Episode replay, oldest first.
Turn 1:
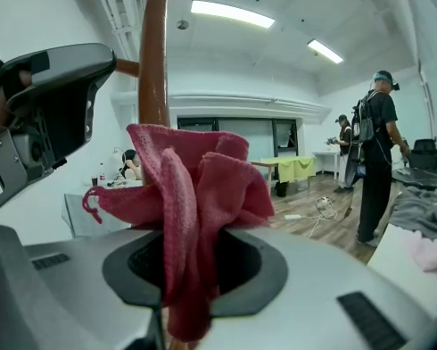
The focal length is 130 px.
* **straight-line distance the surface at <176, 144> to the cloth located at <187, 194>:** 40 millimeters
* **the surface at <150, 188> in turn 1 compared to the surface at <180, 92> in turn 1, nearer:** The surface at <150, 188> in turn 1
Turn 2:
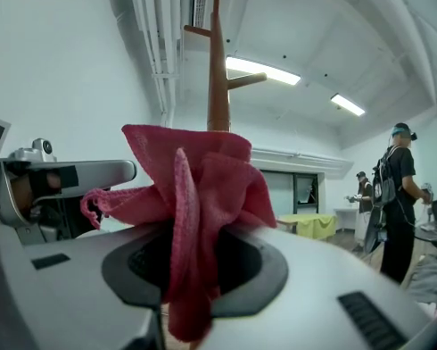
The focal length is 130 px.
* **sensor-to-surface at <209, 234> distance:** 89 millimeters
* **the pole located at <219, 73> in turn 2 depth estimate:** 179 millimeters
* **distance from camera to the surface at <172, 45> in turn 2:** 1091 millimeters
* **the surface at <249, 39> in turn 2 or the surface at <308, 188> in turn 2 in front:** The surface at <249, 39> in turn 2
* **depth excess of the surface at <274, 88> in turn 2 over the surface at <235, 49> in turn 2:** 713 millimeters
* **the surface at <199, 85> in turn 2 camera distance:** 2366 millimeters
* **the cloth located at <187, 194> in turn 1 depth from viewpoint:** 86 millimeters
